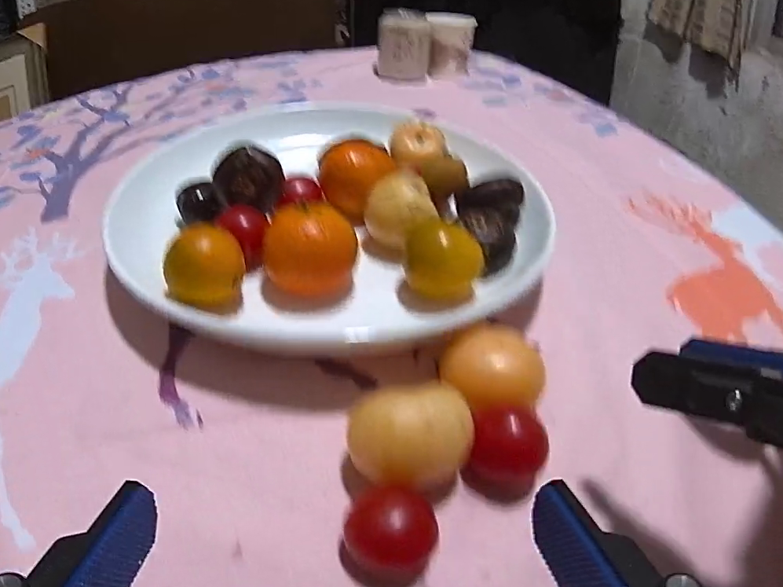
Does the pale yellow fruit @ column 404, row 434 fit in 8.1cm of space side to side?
Yes.
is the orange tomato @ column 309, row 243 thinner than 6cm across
Yes.
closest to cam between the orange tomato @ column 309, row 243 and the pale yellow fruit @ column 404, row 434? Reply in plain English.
The pale yellow fruit is the nearer one.
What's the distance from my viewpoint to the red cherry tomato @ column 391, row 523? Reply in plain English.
Its depth is about 14.0cm.
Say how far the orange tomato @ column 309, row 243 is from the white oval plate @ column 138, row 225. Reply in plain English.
Close to 11.2cm.
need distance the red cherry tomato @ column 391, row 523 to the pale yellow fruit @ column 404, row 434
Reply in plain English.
Estimated: 2.8cm.
